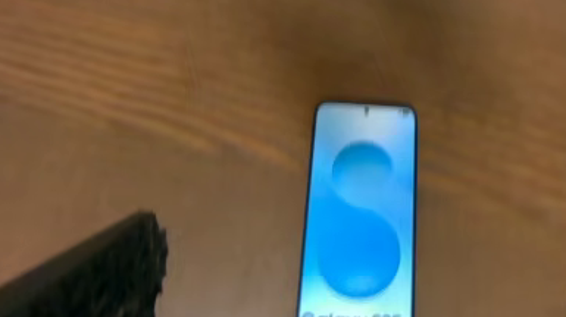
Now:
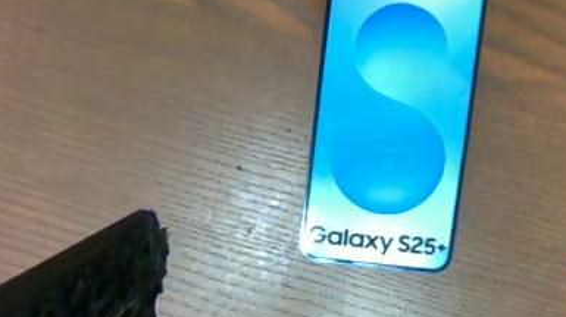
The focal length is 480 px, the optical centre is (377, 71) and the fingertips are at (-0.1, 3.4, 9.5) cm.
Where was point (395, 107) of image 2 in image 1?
[362, 215]
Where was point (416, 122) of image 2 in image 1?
[378, 226]
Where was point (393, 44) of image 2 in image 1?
[357, 171]
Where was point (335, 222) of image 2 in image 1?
[322, 308]
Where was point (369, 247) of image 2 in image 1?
out of view
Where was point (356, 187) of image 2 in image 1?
[337, 277]
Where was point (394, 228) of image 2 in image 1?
[368, 308]
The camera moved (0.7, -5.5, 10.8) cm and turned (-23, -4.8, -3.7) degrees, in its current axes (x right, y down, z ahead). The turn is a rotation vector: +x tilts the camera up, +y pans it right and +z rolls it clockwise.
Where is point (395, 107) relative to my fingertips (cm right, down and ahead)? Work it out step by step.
Same point in image 1: (362, 215)
Lens distortion: small
Without the rotation = (362, 215) rotated by (23, 4.8, 3.7) degrees = (400, 18)
Parallax in y = 18 − 107 = -89 px
Pixels from centre = 18 − 71 = -53 px
Depth = (focal length × move down − pixels from centre × move ahead) ÷ parallax = (480 × (-5.5) − (-53) × 10.8) ÷ (-89) = (-2640 − (-572.4)) ÷ (-89) = -2067.6 ÷ (-89) = 23.2 cm
Right of the camera = (x − centre x) × depth ÷ focal length = (395 − 377) × 23.2 ÷ 480 = 0.9 cm
Down from the camera = (y − centre y) × depth ÷ focal length = (107 − 71) × 23.2 ÷ 480 = 1.7 cm
From the fingertips = (right, down, depth) − fingertips = (0.9, 1.7, 23.2) − (-0.1, 3.4, 9.5) = (1.0, -1.7, 13.7) cm
Would closing now pinch that exact spot? no
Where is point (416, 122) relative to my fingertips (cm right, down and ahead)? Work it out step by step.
Same point in image 1: (378, 226)
Lens distortion: small
Without the rotation = (378, 226) rotated by (23, 4.8, 3.7) degrees = (414, 29)
Parallax in y = 29 − 122 = -93 px
Pixels from centre = 29 − 71 = -42 px
Depth = (focal length × move down − pixels from centre × move ahead) ÷ parallax = (480 × (-5.5) − (-42) × 10.8) ÷ (-93) = (-2640 − (-453.6)) ÷ (-93) = -2186.4 ÷ (-93) = 23.5 cm
Right of the camera = (x − centre x) × depth ÷ focal length = (416 − 377) × 23.5 ÷ 480 = 1.9 cm
Down from the camera = (y − centre y) × depth ÷ focal length = (122 − 71) × 23.5 ÷ 480 = 2.5 cm
From the fingertips = (right, down, depth) − fingertips = (1.9, 2.5, 23.5) − (-0.1, 3.4, 9.5) = (2.0, -0.9, 14.0) cm
Would closing now pinch that exact spot? no
